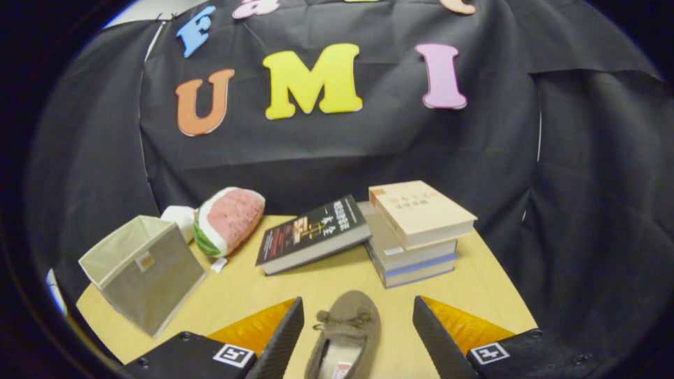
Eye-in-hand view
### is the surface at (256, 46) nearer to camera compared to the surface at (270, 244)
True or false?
false

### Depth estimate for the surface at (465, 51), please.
~57.7 cm

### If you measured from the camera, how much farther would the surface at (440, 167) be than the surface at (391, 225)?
~30.8 cm

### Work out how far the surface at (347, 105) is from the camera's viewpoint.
~73.8 cm

